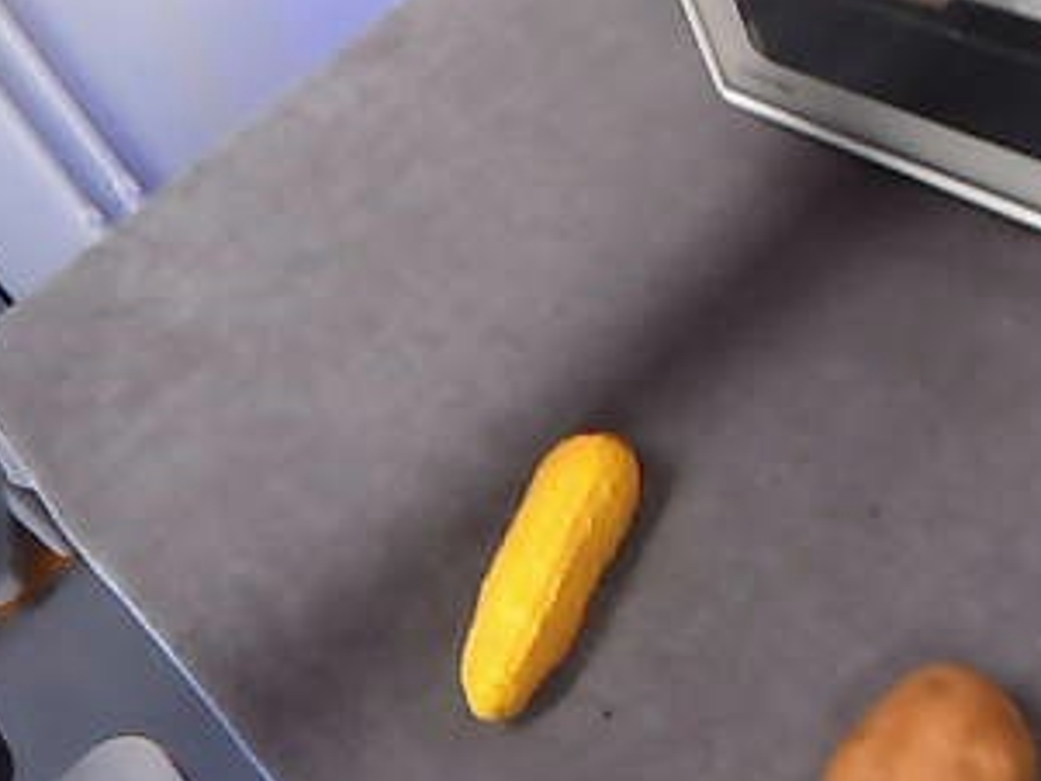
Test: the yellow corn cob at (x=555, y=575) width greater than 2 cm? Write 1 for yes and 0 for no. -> 1
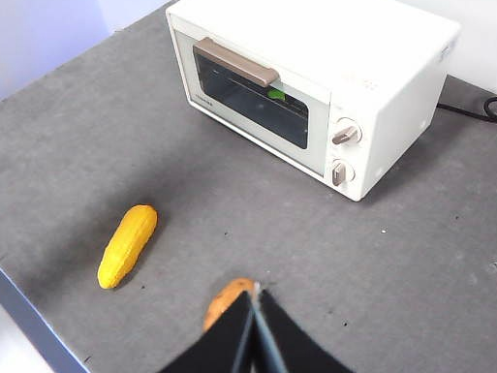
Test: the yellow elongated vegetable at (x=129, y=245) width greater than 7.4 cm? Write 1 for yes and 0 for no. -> 0
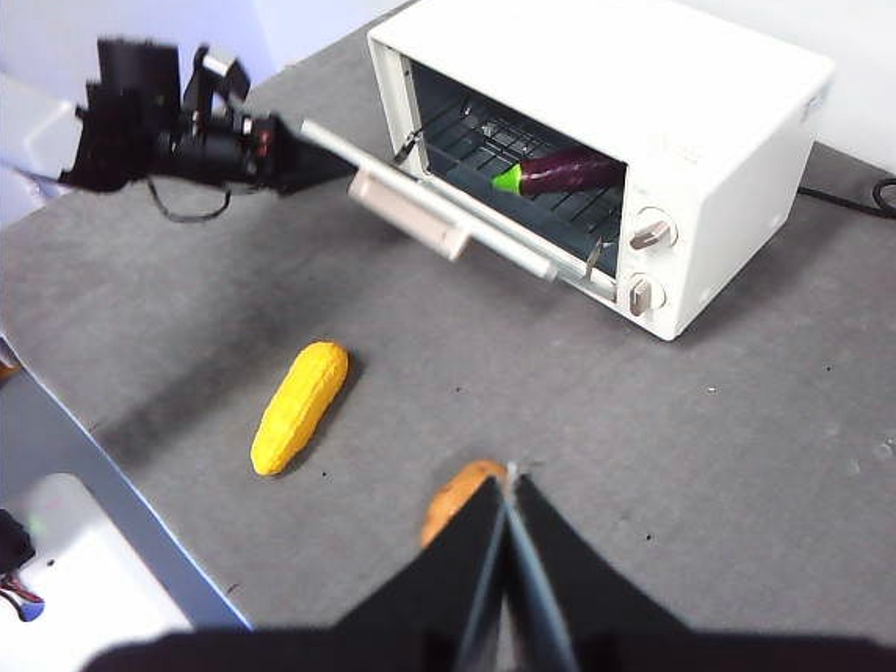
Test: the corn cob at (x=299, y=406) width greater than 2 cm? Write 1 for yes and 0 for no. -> 1
